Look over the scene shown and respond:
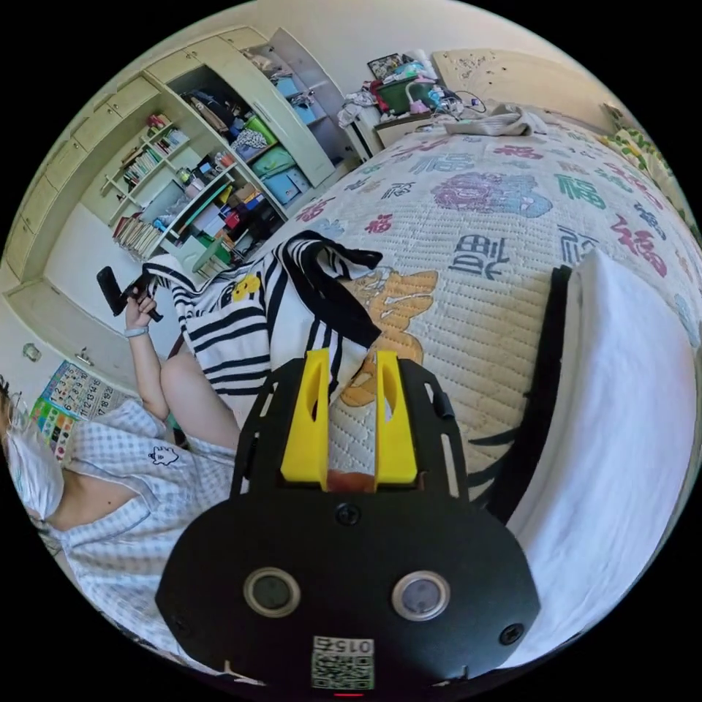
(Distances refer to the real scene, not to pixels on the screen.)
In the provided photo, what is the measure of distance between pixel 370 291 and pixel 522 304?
151mm

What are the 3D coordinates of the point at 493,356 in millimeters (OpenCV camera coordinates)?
(108, 1, 133)

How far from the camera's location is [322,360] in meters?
0.10

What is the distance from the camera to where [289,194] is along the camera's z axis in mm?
1653

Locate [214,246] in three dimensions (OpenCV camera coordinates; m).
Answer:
(-0.923, -0.741, 1.113)

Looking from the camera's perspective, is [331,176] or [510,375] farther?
[331,176]

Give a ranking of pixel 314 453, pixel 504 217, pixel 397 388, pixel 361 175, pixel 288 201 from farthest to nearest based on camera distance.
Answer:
pixel 288 201
pixel 361 175
pixel 504 217
pixel 397 388
pixel 314 453

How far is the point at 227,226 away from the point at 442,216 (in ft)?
7.25

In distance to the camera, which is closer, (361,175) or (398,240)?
(398,240)

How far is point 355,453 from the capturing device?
14.5 centimetres

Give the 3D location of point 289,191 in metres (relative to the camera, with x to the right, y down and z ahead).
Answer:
(-0.602, -1.641, 1.637)

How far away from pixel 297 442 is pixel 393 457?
0.03 m

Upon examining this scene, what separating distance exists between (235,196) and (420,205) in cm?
190.6

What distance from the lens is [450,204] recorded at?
21.8cm

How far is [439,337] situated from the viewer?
162 mm

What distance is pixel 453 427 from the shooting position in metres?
0.07

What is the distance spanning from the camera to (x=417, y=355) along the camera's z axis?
16.5 centimetres

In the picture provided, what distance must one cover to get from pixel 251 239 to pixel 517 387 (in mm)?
2521

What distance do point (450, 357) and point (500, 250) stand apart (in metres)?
0.13

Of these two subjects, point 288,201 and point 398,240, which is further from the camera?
point 288,201

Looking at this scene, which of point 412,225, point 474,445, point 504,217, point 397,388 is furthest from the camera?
point 412,225

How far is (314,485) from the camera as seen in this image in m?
0.06

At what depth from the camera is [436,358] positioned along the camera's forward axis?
0.513 ft
